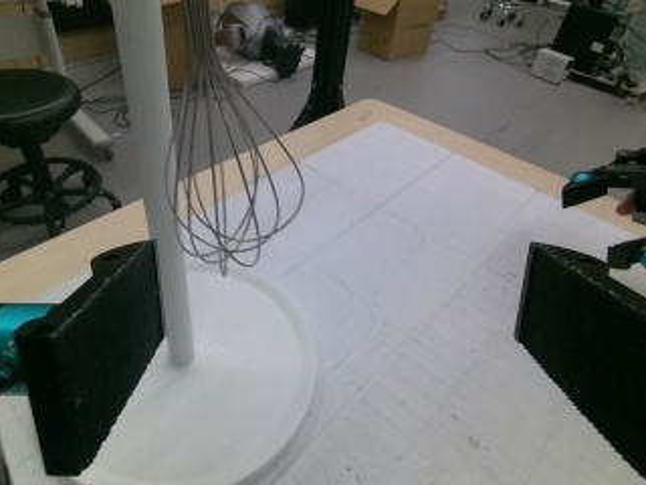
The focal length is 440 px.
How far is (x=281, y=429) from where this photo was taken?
30.2cm

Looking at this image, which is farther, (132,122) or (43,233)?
(43,233)

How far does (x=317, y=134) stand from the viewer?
66.9cm

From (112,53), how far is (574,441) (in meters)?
2.801

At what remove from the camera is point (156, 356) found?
329 mm

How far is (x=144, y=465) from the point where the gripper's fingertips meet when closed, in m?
0.237

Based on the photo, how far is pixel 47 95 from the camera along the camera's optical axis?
3.473 ft

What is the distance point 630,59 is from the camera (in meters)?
2.868

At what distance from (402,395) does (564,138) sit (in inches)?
90.38

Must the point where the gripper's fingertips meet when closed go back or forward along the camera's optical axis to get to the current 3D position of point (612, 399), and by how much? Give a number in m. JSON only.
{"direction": "back", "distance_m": 0.038}

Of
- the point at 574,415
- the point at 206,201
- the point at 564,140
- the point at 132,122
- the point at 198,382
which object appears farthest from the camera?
the point at 564,140

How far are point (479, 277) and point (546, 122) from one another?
2246 millimetres

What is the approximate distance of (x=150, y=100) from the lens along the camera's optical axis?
0.622ft

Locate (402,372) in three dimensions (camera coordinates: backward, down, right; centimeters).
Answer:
(-36.3, 10.7, 6.4)

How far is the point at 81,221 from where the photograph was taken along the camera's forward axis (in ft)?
4.450

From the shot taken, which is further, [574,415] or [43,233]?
[43,233]

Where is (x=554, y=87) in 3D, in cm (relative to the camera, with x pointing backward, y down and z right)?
(-276.5, -94.9, 141.4)

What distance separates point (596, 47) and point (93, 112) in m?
2.824

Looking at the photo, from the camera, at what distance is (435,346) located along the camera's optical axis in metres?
0.387

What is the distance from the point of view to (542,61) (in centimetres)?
281.5

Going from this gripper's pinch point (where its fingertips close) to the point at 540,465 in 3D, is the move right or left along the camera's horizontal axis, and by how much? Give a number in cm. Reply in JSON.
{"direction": "right", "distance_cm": 15.2}

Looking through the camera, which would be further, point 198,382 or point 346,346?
point 346,346

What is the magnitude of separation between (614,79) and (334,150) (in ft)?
9.492

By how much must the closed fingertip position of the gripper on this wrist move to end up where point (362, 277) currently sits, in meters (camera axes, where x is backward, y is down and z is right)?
(-0.324, 0.028, 0.035)

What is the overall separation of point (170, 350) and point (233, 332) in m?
0.056

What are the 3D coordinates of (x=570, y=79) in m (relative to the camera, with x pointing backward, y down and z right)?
(-2.876, -1.037, 1.572)

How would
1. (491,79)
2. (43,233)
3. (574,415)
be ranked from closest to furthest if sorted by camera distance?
1. (574,415)
2. (43,233)
3. (491,79)
